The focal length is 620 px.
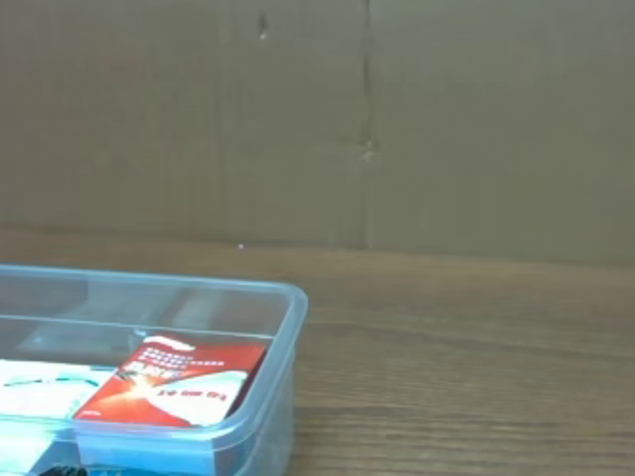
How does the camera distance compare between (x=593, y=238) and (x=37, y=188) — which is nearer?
(x=593, y=238)

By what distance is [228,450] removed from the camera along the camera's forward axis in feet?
0.814

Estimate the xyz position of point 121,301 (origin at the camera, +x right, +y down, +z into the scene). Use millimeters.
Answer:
(-115, 38, 378)

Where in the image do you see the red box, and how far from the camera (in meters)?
[182,379], 0.327 meters

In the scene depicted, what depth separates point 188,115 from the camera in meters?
0.647

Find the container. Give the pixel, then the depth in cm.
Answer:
(261,392), 26.4 cm

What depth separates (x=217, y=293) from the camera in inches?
14.25

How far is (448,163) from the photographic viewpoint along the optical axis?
23.72 inches

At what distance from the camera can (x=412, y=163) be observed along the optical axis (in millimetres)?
611

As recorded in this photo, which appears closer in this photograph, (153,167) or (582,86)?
(582,86)

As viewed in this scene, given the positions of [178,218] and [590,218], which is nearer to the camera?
[590,218]

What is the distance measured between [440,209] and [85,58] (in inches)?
15.10

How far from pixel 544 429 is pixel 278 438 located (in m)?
0.171

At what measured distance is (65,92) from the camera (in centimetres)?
66.8

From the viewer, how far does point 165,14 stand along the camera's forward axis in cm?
61.5

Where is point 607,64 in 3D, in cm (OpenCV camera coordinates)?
(25.9, -15.6, 53.8)

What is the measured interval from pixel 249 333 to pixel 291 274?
23.4 centimetres

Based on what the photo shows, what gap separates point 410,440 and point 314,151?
0.338m

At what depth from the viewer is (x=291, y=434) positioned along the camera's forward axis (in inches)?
14.28
